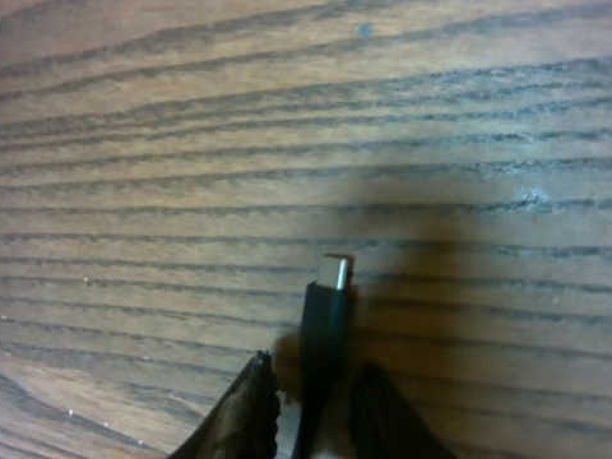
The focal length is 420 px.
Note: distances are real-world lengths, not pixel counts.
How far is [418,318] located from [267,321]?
3.7 centimetres

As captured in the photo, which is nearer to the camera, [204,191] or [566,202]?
[566,202]

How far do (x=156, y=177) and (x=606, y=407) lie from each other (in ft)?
0.40

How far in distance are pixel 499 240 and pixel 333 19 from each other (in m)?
0.07

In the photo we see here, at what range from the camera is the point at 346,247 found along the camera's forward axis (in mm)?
100

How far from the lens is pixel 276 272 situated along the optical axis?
105 mm

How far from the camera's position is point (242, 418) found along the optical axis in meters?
0.07

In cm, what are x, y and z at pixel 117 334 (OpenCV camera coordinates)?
(-5.2, 2.9, 11.8)

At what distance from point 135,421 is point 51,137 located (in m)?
0.09

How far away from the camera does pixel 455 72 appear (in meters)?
0.09

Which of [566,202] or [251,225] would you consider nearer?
[566,202]

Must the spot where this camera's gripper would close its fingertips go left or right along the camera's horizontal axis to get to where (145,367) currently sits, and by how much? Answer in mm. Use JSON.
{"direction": "left", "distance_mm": 48}

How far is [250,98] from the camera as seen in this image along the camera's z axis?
0.11 m

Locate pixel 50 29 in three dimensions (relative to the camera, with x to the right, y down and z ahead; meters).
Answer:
(-0.078, -0.061, 0.129)

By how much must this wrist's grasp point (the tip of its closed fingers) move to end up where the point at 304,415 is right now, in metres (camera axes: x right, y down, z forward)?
(-0.004, 0.010, 0.005)

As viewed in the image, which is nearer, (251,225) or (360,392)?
(360,392)

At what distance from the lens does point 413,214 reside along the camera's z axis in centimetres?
9.6

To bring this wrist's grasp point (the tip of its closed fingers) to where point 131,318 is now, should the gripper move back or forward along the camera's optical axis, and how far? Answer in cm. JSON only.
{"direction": "forward", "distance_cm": 2.2}

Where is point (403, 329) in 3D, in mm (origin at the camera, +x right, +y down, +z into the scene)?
(23, 23, 95)

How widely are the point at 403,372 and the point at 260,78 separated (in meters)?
0.08

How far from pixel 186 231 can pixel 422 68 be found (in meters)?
0.07

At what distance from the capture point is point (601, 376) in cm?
8.4

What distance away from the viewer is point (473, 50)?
93mm

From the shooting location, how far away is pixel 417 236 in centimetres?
9.5

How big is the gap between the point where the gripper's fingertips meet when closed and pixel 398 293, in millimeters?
26
